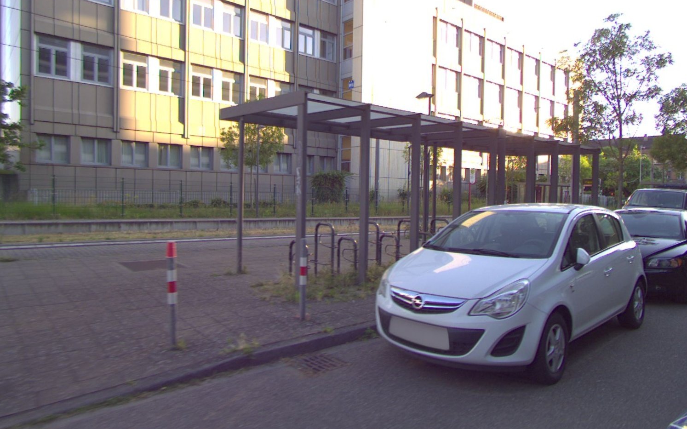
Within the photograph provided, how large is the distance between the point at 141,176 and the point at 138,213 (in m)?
8.92

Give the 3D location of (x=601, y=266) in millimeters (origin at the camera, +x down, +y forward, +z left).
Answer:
(491, 4665, -2529)

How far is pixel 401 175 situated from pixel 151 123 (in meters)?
20.6

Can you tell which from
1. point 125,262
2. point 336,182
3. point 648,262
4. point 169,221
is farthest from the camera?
point 336,182

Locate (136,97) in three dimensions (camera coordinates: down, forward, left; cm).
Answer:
(-693, 2721, 1278)

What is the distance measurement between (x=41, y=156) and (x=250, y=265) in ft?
74.7

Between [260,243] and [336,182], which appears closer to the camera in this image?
[260,243]

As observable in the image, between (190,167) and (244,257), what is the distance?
2293 centimetres

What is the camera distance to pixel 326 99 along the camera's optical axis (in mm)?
6691

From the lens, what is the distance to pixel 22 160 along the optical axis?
76.9 feet

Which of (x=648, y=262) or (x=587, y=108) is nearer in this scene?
(x=648, y=262)

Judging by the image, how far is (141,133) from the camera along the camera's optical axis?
27476 millimetres

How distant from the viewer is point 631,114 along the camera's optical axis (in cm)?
1566

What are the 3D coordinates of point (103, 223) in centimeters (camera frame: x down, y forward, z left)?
(33, 1618, 874)

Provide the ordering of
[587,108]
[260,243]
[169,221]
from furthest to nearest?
[169,221] > [587,108] > [260,243]

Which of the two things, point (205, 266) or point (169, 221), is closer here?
point (205, 266)

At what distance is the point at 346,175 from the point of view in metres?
37.8

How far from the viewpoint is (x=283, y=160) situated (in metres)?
35.3

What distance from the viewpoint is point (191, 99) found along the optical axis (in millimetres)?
29562

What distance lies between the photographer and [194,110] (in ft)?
97.5

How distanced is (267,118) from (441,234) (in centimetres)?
445

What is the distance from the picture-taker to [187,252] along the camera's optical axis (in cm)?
895

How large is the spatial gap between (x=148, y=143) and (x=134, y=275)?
77.9 ft
